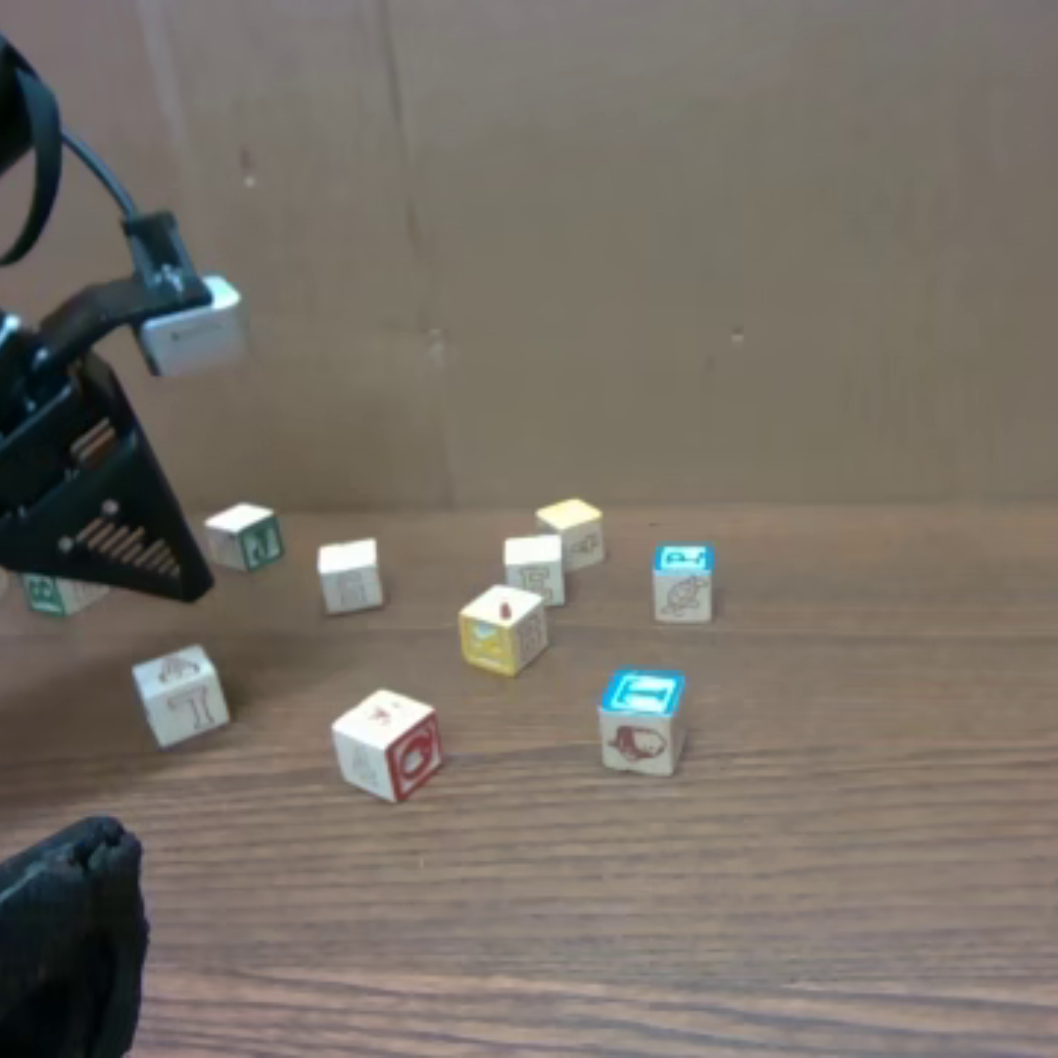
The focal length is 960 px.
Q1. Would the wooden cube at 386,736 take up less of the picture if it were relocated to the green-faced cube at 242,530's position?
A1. yes

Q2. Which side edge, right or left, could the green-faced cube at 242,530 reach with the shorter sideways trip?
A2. left

